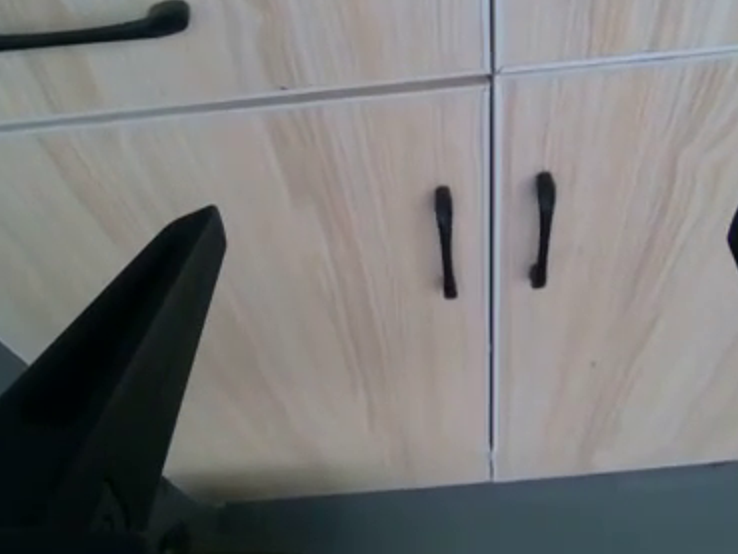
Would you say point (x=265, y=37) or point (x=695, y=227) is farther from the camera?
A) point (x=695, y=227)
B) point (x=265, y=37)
A
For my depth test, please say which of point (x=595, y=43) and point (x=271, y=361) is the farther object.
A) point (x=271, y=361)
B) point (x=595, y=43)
A
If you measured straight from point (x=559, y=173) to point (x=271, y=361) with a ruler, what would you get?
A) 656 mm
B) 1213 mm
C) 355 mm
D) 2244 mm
C
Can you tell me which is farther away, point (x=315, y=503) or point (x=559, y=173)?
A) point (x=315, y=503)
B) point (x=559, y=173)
A
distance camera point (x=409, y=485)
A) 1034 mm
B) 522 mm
A
